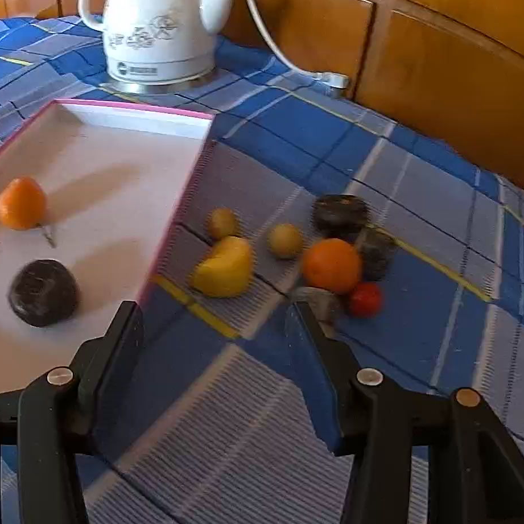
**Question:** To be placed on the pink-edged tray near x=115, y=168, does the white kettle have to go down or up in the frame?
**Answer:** down

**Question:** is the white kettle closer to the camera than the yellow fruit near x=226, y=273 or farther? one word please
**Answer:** farther

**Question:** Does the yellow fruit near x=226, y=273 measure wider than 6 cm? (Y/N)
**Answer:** N

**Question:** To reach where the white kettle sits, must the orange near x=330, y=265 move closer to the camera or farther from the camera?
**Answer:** farther

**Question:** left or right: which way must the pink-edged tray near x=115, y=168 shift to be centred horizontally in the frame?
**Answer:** right

